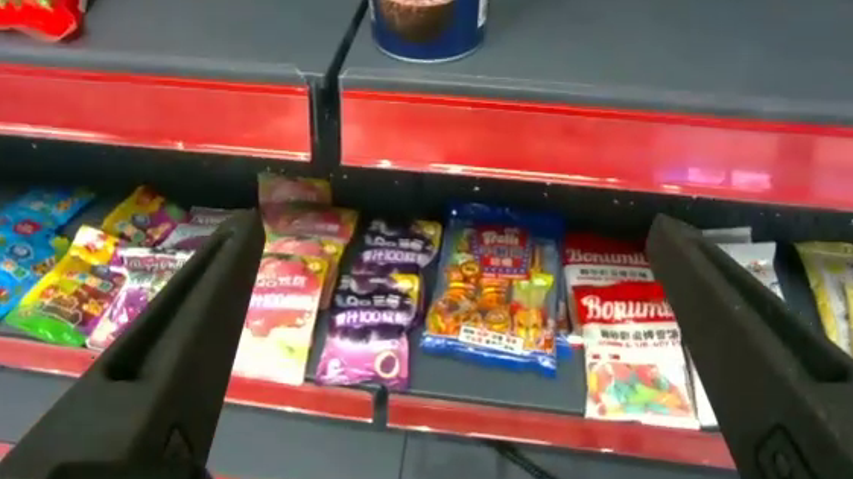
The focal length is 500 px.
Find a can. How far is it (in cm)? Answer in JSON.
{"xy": [428, 2], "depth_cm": 25.0}
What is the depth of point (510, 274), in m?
0.640
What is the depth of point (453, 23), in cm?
25.9
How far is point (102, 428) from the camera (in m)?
0.072
